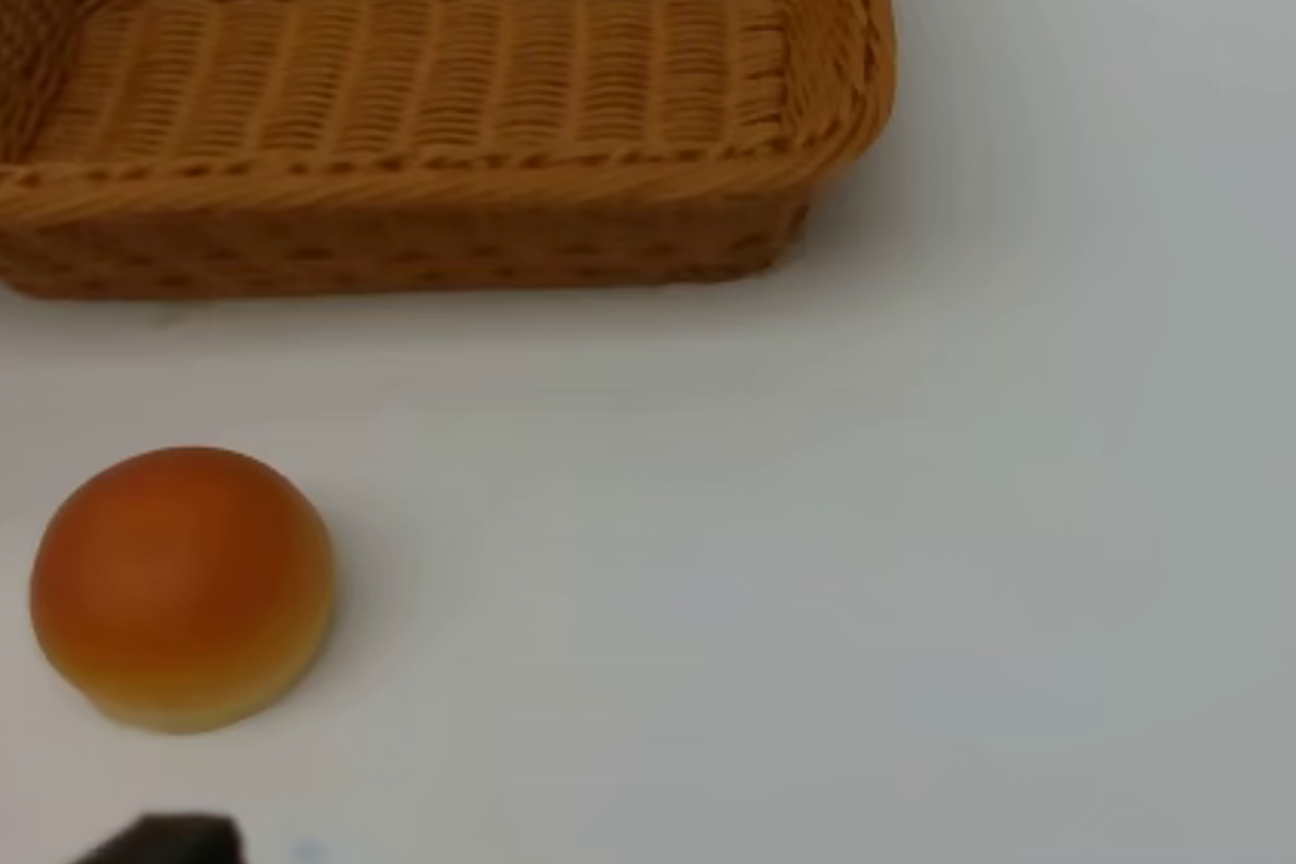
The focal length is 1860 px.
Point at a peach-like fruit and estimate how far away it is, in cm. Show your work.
Pixel: (185, 586)
Edge pixels: (183, 448), (183, 730)
Apparent span = 730 − 448 = 282 px
True span ≈ 6.6 cm
Distance from the camera = focal length × true span / apparent span = 1860 × 6.6 / 282 = 43.5 cm
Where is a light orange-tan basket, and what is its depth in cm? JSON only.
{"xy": [384, 44], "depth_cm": 62.9}
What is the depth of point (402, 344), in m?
0.540
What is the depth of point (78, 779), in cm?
44.3
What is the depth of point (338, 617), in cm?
47.4
